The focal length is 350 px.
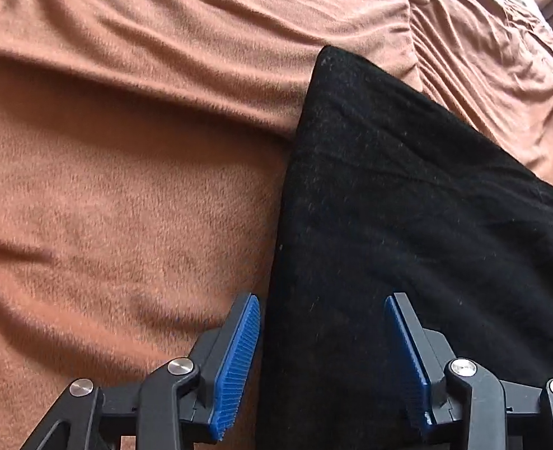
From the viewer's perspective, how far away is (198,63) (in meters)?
0.197

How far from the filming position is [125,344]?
127 millimetres

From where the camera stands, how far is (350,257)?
15.5 cm

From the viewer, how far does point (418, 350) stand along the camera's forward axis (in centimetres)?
8.1

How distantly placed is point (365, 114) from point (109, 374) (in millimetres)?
184

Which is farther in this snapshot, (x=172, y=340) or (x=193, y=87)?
(x=193, y=87)

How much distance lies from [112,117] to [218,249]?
9.2 cm

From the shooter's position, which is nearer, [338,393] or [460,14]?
[338,393]

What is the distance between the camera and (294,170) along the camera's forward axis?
164 mm

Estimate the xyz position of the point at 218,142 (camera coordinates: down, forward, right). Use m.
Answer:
(-0.044, 0.183, -0.032)

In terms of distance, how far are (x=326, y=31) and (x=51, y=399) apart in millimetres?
316

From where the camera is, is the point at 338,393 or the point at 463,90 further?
the point at 463,90

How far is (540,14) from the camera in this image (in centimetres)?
82.0

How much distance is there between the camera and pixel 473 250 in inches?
7.39

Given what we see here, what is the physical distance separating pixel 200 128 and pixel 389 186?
0.355 ft

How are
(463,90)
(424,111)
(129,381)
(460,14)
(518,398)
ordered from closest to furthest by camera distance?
(518,398)
(129,381)
(424,111)
(463,90)
(460,14)

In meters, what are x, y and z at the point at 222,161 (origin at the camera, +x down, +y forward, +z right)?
(-0.033, 0.180, -0.029)

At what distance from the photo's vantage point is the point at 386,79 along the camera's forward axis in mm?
197

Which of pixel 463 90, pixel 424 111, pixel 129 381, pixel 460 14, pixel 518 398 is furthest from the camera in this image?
pixel 460 14

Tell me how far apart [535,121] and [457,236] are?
34.0cm

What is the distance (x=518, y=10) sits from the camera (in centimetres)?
60.9

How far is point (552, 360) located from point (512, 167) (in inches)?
6.15

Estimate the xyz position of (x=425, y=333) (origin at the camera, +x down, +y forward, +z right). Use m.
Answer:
(0.031, 0.088, 0.041)
